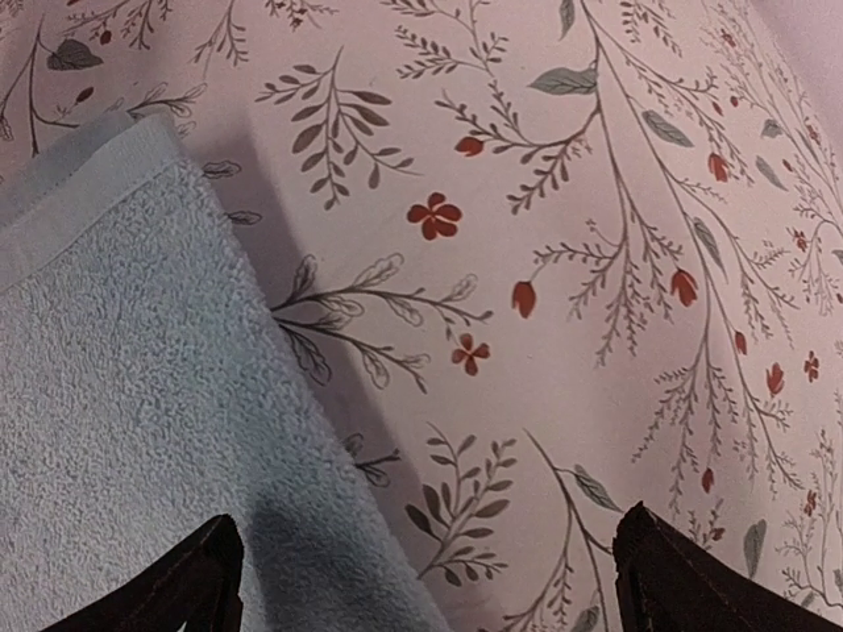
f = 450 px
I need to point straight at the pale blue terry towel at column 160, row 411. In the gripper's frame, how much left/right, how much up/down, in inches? 2.8 in to the left, 0.8 in up
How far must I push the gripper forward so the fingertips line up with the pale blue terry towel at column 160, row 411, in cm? 2.0 cm
